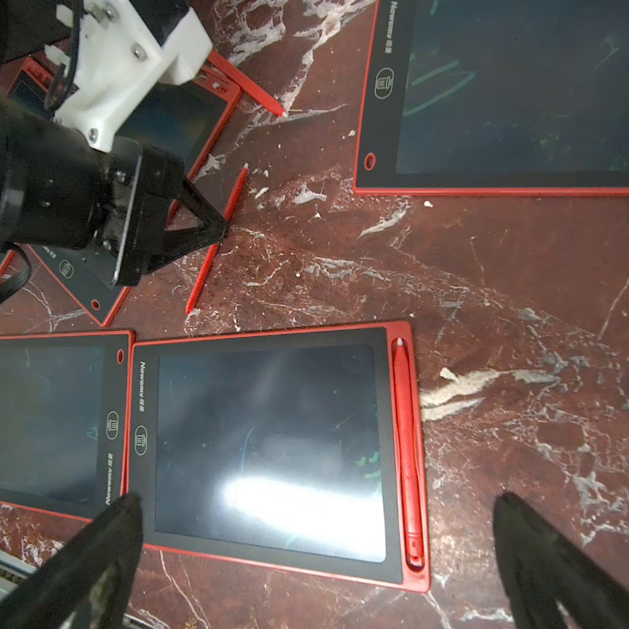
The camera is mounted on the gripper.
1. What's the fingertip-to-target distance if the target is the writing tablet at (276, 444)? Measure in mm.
151 millimetres in a straight line.
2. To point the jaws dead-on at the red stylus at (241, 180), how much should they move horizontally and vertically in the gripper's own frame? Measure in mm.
It's 60 millimetres left and 49 millimetres up.
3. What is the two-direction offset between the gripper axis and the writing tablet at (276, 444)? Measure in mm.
Shift 27 millimetres left and 95 millimetres down.
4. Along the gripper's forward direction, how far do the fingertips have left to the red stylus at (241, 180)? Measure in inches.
Still 9.0 inches.
